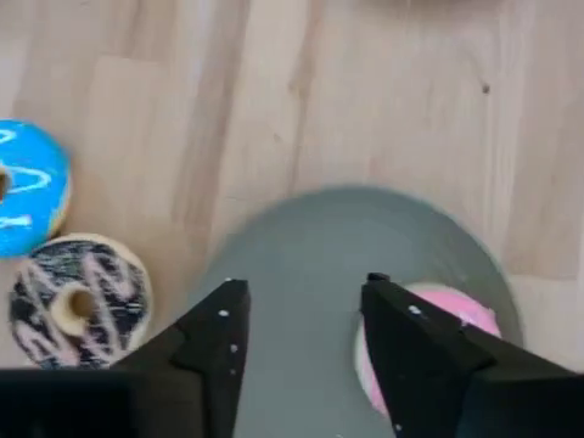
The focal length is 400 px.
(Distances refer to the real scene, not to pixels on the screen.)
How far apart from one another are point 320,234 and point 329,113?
0.079 meters

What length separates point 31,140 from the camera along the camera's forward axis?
21.7 centimetres

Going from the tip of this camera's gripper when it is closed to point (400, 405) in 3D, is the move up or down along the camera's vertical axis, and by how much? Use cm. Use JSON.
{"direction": "down", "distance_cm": 2.0}

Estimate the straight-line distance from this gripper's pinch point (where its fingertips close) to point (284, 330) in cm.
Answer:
14.7

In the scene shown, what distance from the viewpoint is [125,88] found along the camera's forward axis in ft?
0.816

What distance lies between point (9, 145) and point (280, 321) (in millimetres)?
191

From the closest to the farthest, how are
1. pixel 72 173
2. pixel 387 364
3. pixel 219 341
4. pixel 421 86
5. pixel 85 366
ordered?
pixel 219 341, pixel 387 364, pixel 85 366, pixel 72 173, pixel 421 86

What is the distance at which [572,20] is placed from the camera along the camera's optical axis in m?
0.275

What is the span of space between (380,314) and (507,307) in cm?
20.8

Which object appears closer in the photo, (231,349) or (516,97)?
(231,349)

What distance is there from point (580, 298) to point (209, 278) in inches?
9.46

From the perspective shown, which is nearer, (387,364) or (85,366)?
(387,364)

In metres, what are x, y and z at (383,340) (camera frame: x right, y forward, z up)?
(0.021, 0.090, -0.027)

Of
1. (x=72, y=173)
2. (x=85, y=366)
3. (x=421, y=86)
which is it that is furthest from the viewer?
(x=421, y=86)

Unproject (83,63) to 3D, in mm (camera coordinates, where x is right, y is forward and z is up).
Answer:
(-136, 247, 101)

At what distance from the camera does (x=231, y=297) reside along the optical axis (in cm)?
8.7

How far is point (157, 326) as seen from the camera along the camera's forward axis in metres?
0.244

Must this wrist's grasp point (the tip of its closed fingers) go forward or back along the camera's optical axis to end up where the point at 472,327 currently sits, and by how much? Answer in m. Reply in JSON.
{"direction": "back", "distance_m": 0.034}

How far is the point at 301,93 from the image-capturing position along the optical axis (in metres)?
0.258

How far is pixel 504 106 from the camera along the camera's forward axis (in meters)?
0.268

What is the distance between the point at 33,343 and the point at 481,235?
0.918 ft

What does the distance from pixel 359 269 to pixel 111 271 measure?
0.489 ft

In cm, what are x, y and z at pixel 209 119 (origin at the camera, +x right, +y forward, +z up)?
(-5.4, 25.2, 6.4)

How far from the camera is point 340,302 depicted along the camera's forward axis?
251 millimetres

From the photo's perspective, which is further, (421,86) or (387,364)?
(421,86)

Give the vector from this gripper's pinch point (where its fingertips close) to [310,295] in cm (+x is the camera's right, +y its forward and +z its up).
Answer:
(0.8, 13.9, -2.9)

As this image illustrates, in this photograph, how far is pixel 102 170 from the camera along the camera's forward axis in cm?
24.6
